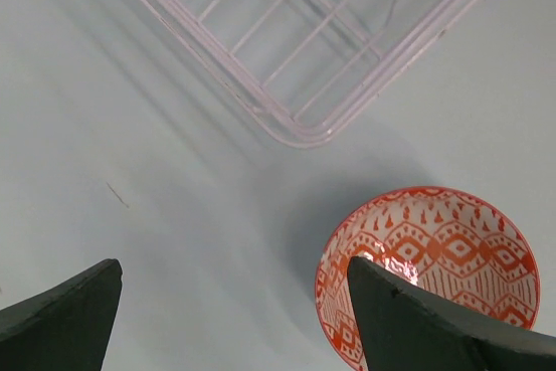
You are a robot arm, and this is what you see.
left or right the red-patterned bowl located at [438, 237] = right
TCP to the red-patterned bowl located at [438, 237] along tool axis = 6.2 cm
